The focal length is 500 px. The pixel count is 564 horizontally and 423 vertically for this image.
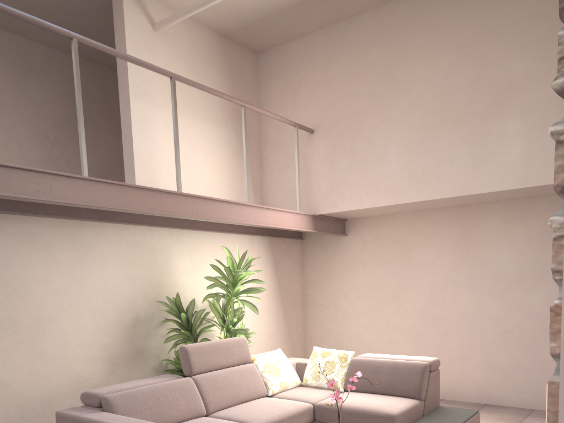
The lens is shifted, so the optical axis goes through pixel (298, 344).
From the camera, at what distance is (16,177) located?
10.5ft

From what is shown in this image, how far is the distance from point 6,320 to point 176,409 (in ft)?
4.87

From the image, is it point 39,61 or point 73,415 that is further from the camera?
point 39,61

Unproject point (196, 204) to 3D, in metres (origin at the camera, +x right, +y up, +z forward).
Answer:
(-0.91, 1.25, 4.43)

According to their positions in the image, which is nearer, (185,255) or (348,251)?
(185,255)

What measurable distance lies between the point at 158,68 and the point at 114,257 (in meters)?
1.63

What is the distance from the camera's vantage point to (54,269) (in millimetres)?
4136

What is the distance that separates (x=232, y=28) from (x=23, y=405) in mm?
4515

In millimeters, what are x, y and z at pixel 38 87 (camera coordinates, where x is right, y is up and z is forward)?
(-2991, 2950, 5730)

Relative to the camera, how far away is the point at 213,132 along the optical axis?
18.5ft

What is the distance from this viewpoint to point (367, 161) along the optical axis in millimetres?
5462

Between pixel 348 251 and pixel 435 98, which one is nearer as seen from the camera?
pixel 435 98

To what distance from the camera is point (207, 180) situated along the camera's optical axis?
5589mm

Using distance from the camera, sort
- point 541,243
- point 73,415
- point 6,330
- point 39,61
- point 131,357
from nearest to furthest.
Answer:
point 73,415, point 6,330, point 131,357, point 541,243, point 39,61

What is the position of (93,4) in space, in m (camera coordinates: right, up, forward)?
(-2.04, 3.39, 4.97)

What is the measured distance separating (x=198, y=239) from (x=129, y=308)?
45.2 inches

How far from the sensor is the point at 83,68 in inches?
242

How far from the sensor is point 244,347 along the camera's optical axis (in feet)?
15.4

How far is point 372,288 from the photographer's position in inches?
251

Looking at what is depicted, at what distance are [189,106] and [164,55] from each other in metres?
0.51

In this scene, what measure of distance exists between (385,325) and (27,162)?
4.60m

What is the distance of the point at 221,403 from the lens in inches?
165

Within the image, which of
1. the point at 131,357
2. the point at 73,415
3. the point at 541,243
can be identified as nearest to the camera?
the point at 73,415
